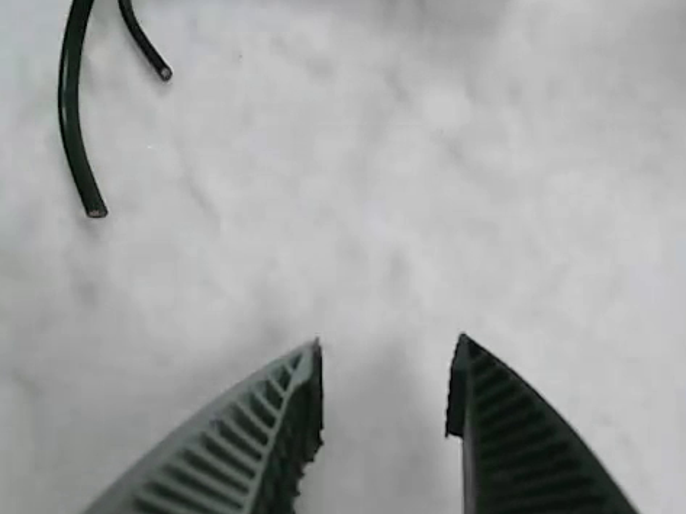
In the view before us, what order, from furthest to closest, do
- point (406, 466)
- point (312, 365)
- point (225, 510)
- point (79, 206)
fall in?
point (79, 206) > point (406, 466) > point (312, 365) > point (225, 510)

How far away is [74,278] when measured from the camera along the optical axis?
16.6 cm

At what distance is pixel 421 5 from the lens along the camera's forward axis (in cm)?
15.7

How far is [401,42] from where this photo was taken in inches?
6.17

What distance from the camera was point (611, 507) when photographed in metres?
0.09

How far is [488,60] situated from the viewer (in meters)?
0.15

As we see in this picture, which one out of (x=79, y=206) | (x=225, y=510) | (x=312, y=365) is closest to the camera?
(x=225, y=510)

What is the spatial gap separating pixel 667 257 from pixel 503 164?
1.54 inches

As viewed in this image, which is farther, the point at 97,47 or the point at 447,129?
the point at 97,47

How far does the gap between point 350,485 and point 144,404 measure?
52 millimetres

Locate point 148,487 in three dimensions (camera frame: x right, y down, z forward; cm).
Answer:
(-2.6, 3.1, 9.0)

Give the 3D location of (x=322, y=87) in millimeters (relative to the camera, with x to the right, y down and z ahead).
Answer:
(-5, -41, 159)

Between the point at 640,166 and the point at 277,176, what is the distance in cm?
8.2

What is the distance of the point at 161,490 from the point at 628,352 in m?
0.09

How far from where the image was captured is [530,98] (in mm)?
147

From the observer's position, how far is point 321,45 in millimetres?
161

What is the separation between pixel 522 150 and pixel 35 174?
0.406 feet

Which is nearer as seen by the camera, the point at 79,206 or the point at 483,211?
the point at 483,211

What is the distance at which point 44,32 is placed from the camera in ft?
0.59

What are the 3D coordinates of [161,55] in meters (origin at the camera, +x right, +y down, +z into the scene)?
(-0.047, -0.052, 0.171)

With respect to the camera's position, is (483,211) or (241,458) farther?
(483,211)

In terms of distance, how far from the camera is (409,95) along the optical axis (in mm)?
154

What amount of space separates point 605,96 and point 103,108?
12.4 centimetres
